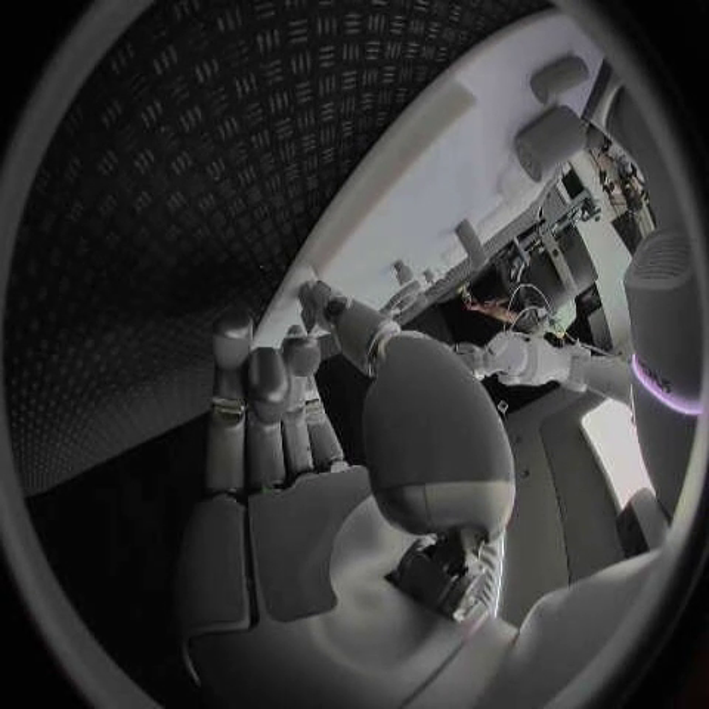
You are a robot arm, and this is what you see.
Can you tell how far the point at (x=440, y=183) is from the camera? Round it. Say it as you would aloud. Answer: Nine centimetres
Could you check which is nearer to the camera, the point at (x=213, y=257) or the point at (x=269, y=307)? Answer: The point at (x=213, y=257)
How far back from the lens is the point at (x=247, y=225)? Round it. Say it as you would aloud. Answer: Seven centimetres
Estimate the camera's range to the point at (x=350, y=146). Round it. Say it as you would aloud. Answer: Seven centimetres
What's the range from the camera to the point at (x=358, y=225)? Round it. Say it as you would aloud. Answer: Nine centimetres
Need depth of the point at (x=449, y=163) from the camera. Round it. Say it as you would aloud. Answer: Seven centimetres
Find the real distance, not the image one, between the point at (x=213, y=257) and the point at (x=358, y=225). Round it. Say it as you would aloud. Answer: Seven centimetres
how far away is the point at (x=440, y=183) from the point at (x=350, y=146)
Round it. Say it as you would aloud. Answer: Five centimetres
